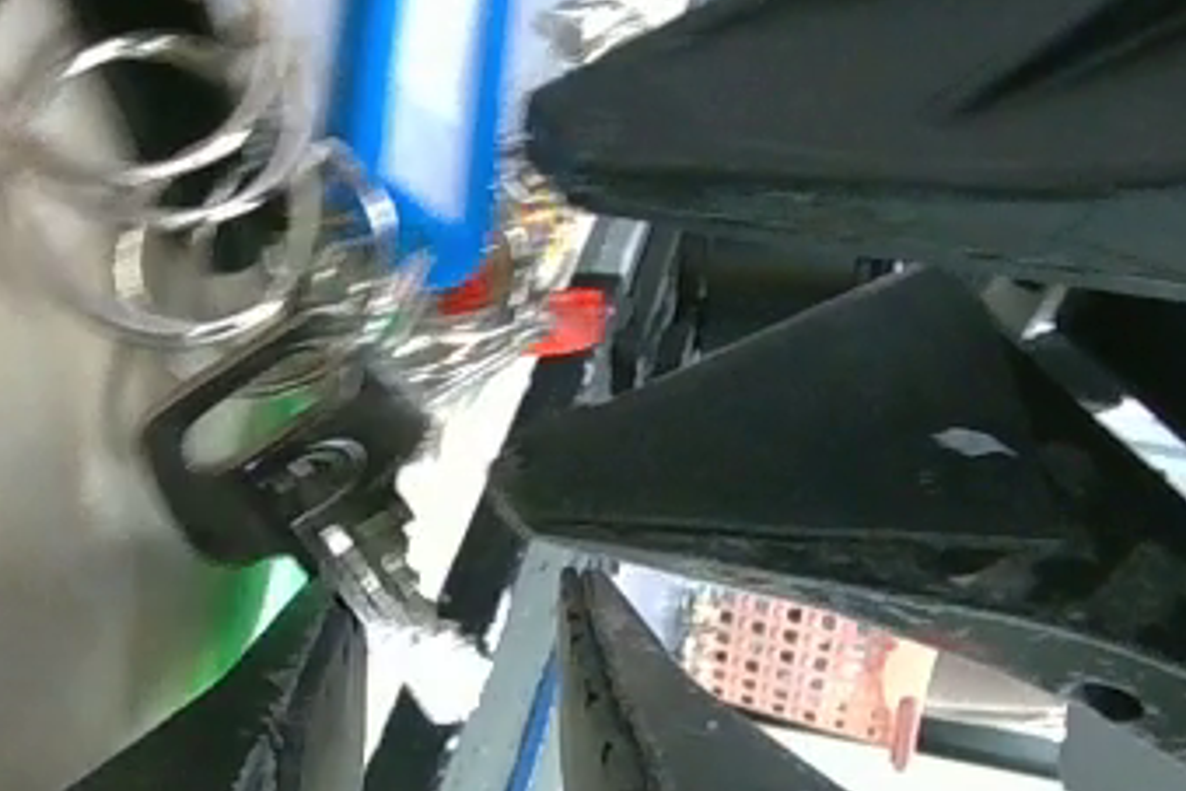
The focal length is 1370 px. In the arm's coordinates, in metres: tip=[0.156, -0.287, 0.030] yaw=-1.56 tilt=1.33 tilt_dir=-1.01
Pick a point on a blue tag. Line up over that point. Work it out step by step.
Blue tag: at (418, 78)
Where the gripper would land: (271, 580)
Error right in the image ≈ -0.005 m (measured parallel to the ground, though from here the point appears right of the landing spot)
Error up in the image ≈ 0.056 m
Image right, in the arm's axes = (cos(yaw), sin(yaw)) = (cos(-1.56), sin(-1.56)) = (0.011, -1.000)
Image up, in the arm's axes = (-sin(yaw), cos(yaw)) = (1.000, 0.011)
Move = error right * image right + error up * image up = -0.005 * (0.011, -1.000) + 0.056 * (1.000, 0.011) = (0.056, 0.006) m
Goal = tip + move = (0.156, -0.287) + (0.056, 0.006) = (0.212, -0.281) m
Distance to move = sqrt(0.056^2 + 0.006^2) = 0.056 m
Lined up before the move (within 0.02 m)? 0.056 >= 0.02, so no
